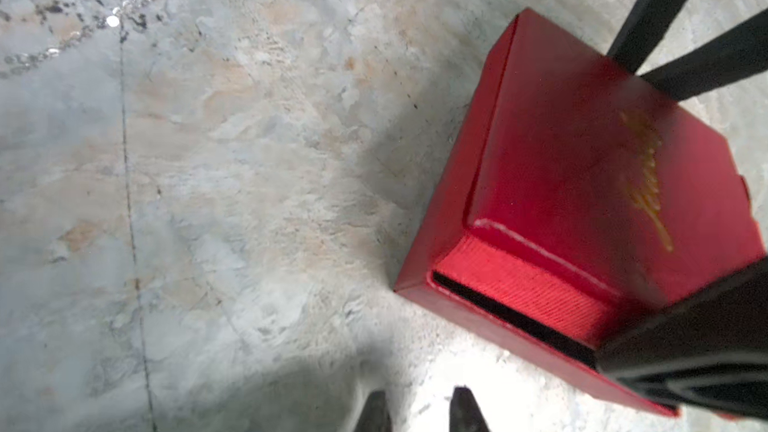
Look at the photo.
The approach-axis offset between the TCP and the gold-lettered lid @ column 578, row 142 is 3.5 centimetres.
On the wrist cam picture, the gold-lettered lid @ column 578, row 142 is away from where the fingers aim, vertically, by 5.0 centimetres up.
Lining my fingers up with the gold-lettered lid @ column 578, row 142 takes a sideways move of 4.3 centimetres to the right.
